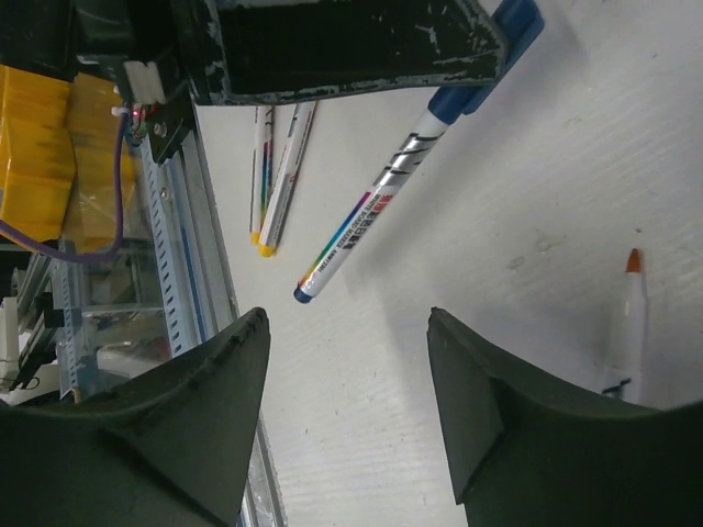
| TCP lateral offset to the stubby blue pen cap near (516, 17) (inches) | 1.9 right |
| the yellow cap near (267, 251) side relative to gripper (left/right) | left |
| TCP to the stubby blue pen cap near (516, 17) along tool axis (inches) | 1.9 |
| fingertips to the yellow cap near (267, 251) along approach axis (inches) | 3.6 |
